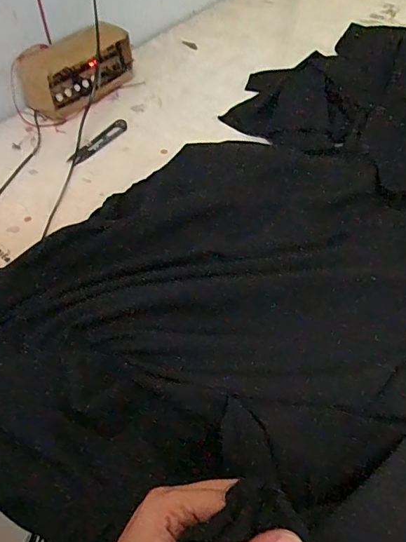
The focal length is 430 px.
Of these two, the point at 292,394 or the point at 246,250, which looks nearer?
the point at 292,394

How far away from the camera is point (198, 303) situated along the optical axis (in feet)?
1.314

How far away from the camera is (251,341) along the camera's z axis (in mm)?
378

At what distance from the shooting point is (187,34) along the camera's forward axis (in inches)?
34.55

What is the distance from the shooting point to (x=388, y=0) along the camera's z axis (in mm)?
945

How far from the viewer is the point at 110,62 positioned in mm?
728

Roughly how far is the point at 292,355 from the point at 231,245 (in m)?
0.125

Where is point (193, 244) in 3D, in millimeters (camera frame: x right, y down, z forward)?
(-10, -26, 429)

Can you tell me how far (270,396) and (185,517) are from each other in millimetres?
147

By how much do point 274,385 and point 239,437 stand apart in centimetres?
5.4

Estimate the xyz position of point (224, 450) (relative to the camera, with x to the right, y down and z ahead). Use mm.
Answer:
(16, 135, 321)

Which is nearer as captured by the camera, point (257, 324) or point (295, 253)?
point (257, 324)

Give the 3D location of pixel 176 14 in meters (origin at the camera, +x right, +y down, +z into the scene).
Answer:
(-0.055, -0.525, 0.905)

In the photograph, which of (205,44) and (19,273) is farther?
(205,44)

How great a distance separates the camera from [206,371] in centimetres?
36.6

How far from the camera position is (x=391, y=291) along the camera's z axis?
1.305 feet

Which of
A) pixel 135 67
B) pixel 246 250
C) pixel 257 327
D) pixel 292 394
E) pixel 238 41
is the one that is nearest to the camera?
pixel 292 394

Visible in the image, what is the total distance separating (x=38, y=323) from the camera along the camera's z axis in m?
0.401

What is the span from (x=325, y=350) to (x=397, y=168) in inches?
12.64

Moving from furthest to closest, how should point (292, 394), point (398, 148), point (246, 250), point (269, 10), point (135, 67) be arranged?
point (269, 10) > point (135, 67) > point (398, 148) > point (246, 250) > point (292, 394)

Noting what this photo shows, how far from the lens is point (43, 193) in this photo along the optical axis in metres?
0.583

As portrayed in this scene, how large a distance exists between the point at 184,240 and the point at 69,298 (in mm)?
125

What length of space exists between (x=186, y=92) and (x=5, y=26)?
0.944ft
